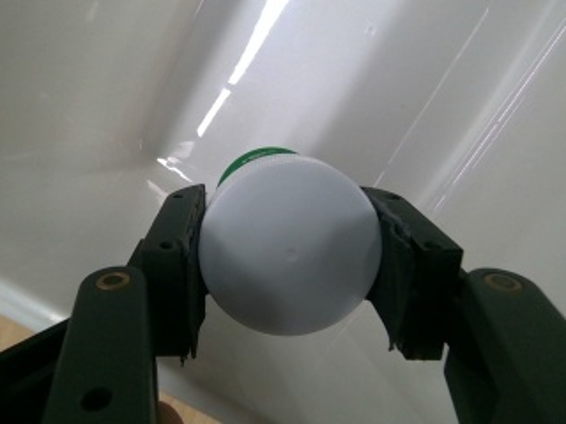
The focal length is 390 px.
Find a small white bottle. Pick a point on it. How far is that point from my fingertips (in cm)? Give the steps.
Where the fingertips would meet: pixel (278, 219), depth ≈ 11.2 cm
Small white bottle: pixel (292, 241), depth ≈ 8.6 cm
Ahead = object depth − fingertip depth = 8.6 − 11.2 = -2.6 cm
Right of the fingertips ≈ 0.1 cm
Down from the fingertips ≈ 0.5 cm
Total distance = √(ahead² + right² + down²) = √((-2.6)² + 0.1² + 0.5²) = 2.6 cm
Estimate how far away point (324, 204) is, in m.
0.085
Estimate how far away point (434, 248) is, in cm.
7.5
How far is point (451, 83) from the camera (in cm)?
17.9
